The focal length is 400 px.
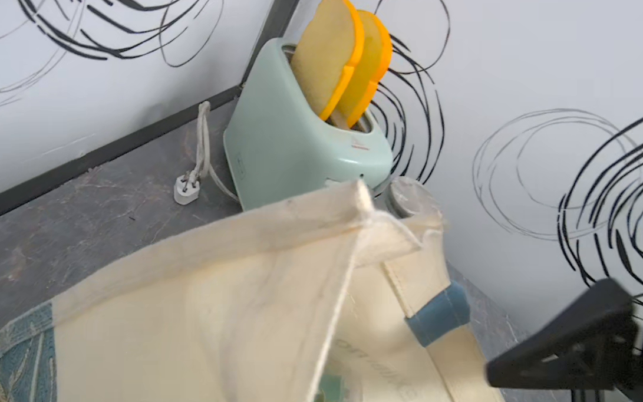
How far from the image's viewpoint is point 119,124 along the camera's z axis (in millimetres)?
505

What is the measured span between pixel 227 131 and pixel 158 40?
14.0 centimetres

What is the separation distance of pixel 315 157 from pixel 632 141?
0.460 m

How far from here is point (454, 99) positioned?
0.681 meters

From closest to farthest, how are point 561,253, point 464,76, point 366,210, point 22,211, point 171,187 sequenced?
point 366,210 → point 22,211 → point 171,187 → point 464,76 → point 561,253

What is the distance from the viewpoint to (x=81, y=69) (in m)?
0.403

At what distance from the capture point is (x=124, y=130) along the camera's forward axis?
0.516 metres

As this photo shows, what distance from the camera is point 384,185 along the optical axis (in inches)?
18.76

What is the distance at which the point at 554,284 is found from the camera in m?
0.732

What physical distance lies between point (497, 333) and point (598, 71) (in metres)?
0.366

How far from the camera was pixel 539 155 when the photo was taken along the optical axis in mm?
668

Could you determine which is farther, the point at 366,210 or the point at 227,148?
the point at 227,148

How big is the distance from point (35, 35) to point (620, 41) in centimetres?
66.7

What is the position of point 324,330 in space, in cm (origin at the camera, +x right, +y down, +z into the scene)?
(0.0, 2.8, 9.0)

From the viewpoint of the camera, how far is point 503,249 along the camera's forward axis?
73.9 centimetres

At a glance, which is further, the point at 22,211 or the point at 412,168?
the point at 412,168

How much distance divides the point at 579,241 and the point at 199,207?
23.05 inches

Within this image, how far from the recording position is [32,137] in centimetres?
38.7

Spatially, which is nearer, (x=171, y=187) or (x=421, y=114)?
(x=171, y=187)

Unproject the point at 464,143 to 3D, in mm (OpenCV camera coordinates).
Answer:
(219, -81, 701)

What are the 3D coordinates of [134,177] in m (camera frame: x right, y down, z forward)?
(-0.235, -0.027, 0.468)

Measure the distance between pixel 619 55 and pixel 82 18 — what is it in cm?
63.6

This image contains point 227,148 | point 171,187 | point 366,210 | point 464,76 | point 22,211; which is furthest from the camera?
point 464,76
